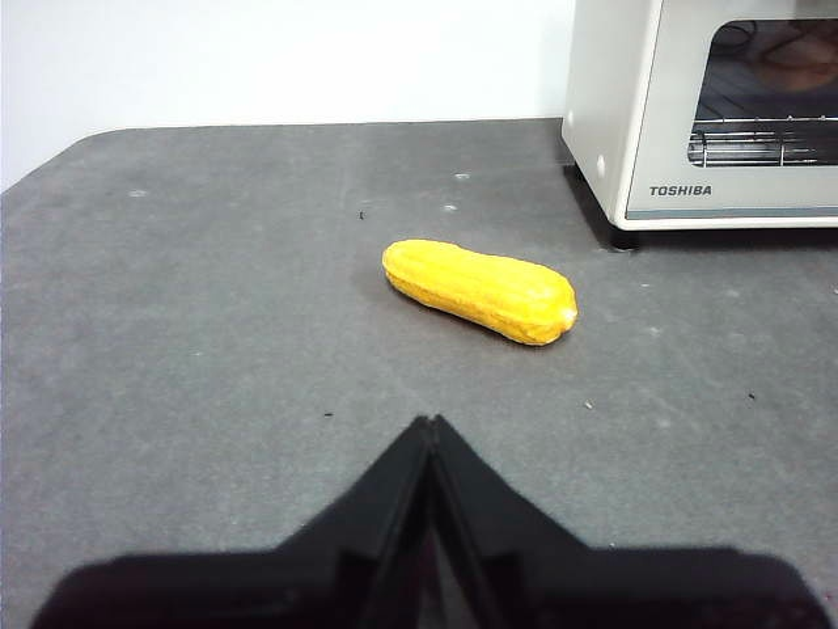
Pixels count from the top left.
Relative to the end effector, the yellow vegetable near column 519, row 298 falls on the right.
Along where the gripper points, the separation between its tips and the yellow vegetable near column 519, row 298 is 8.1 inches.
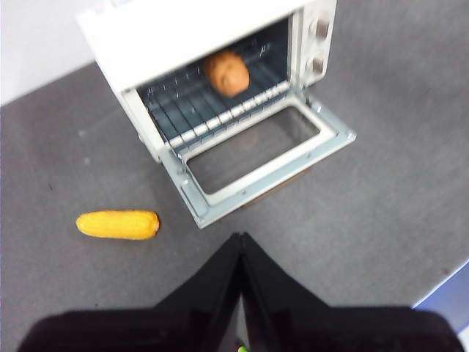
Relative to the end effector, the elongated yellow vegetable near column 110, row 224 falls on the left.
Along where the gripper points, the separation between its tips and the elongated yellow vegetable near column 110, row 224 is 13.9 inches.
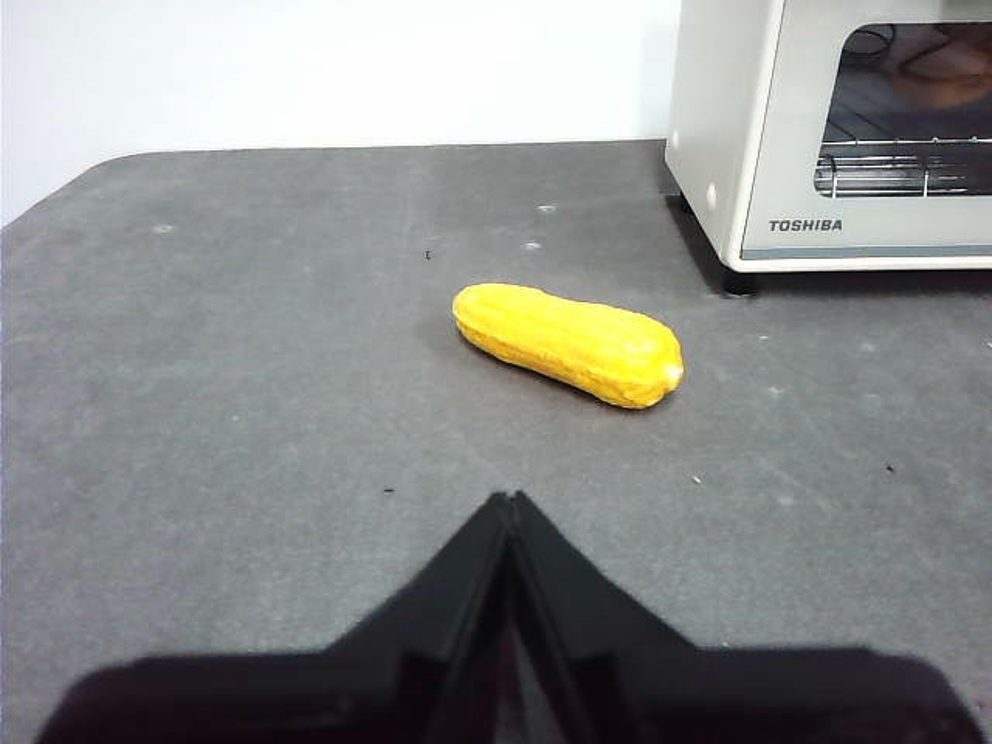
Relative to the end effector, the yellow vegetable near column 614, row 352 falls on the right.
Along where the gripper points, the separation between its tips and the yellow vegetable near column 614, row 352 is 8.1 inches.
